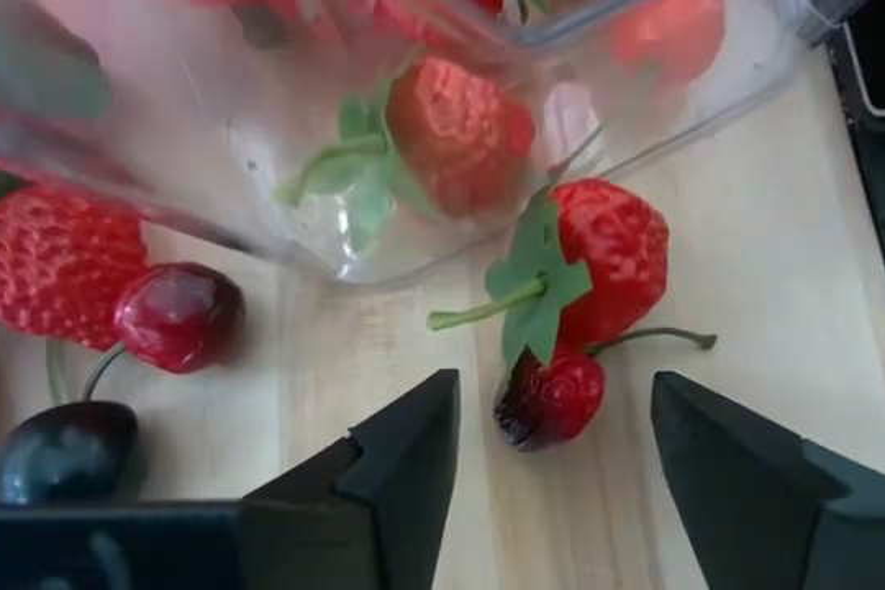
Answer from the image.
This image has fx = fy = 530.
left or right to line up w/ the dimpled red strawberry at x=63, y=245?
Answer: My answer: left.
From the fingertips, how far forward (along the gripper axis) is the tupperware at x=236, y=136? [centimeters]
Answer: About 3.8 cm along the axis.
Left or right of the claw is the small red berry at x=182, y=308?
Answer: Left, no doubt.
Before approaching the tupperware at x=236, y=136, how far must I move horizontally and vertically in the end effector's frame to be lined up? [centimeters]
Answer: Go 7.7 cm left and 4.9 cm up.
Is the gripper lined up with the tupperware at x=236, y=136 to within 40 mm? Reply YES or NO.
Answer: NO.
